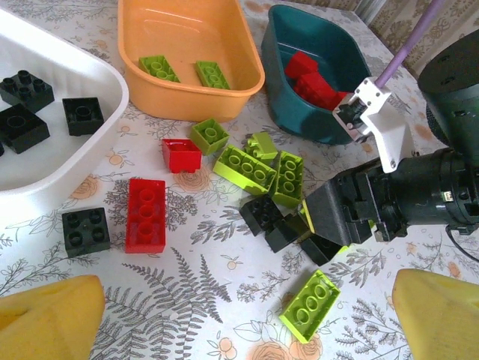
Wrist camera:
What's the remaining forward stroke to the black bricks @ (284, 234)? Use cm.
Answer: 16.1 cm.
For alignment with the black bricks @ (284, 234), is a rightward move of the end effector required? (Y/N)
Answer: Y.
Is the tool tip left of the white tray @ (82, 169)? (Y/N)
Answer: N.
